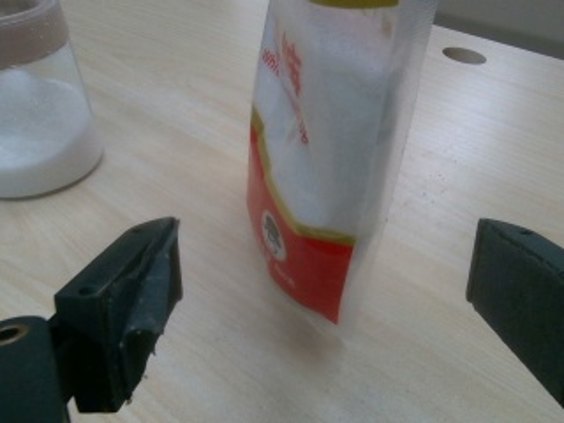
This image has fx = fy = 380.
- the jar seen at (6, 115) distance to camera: 188 millimetres.
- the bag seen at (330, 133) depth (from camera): 102 millimetres.
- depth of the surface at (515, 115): 316 millimetres.
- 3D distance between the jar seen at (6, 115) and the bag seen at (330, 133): 173 millimetres.
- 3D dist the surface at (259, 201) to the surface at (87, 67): 280 millimetres.
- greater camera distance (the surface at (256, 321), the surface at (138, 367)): The surface at (256, 321).
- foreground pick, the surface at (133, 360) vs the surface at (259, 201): The surface at (133, 360).
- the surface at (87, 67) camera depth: 348 millimetres.
